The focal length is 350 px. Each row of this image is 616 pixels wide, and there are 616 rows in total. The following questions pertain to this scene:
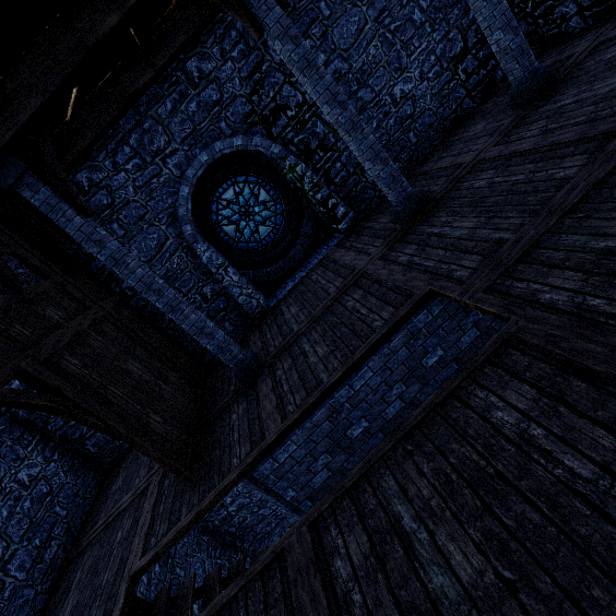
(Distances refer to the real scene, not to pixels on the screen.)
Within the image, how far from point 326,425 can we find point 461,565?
2.78 m

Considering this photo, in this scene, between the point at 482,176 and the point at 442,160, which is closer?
the point at 482,176

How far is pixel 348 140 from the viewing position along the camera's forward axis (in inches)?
256

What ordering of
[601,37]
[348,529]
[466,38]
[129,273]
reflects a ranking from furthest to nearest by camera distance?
[466,38]
[601,37]
[129,273]
[348,529]

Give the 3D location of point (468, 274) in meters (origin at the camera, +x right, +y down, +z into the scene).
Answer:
(2.03, -0.42, 4.47)

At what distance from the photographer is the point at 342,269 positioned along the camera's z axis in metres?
7.90

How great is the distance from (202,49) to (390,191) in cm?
539

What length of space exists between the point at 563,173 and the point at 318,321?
14.1 ft

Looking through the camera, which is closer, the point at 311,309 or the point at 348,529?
the point at 348,529

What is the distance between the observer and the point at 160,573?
28.5 ft

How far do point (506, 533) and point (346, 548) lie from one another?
1.33 m

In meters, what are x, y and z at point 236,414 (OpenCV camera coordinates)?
(-1.34, 1.98, 6.44)

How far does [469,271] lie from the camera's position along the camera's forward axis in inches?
177

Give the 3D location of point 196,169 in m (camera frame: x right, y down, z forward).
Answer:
(-2.67, -3.29, 8.38)

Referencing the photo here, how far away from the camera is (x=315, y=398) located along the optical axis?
193 inches

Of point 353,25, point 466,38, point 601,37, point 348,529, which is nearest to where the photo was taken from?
point 348,529

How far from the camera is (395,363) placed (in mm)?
4926

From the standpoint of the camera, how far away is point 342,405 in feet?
16.1

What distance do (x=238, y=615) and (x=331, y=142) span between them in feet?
30.2

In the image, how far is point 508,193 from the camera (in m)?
5.19

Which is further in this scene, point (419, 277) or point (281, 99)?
point (281, 99)

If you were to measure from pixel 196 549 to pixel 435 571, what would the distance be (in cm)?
1035

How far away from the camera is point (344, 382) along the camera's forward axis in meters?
4.92
